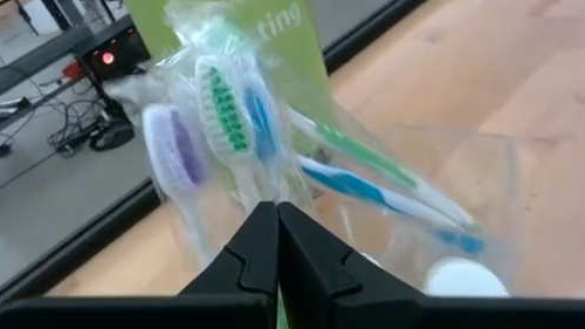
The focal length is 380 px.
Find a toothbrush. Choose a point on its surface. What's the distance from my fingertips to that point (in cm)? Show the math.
Where the fingertips would meet: pixel (273, 215), depth ≈ 11.0 cm
Toothbrush: pixel (179, 166), depth ≈ 11.6 cm
Ahead = object depth - fingertip depth = 11.6 - 11.0 = 0.6 cm
Right of the fingertips ≈ -2.8 cm
Down from the fingertips ≈ -1.4 cm
Straight-line distance = sqrt(ahead^2 + right^2 + down^2) = sqrt(0.6^2 + (-2.8)^2 + (-1.4)^2) = 3.2 cm
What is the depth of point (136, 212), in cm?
32.7
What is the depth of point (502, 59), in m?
0.327
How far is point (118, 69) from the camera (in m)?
2.344
